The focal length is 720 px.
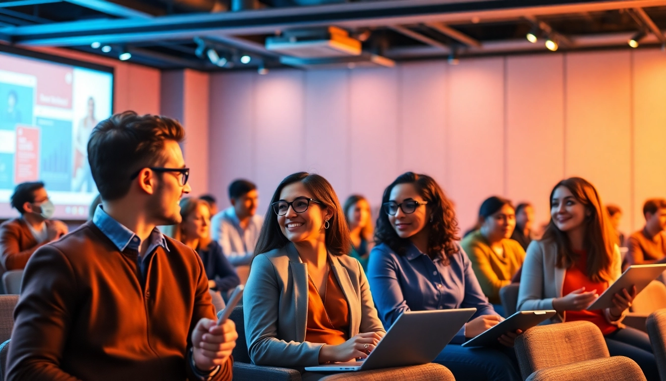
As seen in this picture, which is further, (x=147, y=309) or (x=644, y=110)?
(x=644, y=110)

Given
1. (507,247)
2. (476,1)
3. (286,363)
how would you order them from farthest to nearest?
(476,1)
(507,247)
(286,363)

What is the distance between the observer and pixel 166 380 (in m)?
1.82

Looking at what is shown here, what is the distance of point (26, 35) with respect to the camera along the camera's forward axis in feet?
27.9

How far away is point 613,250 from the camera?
4.00 m

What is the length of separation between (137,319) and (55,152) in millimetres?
7522

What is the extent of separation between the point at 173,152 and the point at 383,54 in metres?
8.01

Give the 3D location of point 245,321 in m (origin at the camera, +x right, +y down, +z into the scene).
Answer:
(-0.33, 0.50, 2.75)

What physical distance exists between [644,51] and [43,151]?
743 centimetres

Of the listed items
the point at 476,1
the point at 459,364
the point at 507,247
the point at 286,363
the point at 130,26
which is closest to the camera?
the point at 286,363

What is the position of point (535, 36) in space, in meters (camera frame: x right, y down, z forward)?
(2.20, -1.66, 7.80)

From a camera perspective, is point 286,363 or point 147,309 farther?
point 286,363

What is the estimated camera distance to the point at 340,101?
1041cm

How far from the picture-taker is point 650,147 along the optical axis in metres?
8.94

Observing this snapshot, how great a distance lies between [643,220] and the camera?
8.91m

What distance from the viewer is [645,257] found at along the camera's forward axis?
21.6 ft

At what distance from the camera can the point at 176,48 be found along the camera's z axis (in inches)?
391

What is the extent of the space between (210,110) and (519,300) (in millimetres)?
8025

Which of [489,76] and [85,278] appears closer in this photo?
[85,278]

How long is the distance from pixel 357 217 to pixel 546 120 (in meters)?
3.61

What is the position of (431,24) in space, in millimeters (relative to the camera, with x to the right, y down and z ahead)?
(1080, -1816, 7855)

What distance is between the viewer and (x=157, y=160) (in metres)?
1.83

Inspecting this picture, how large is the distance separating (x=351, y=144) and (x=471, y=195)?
1875 millimetres
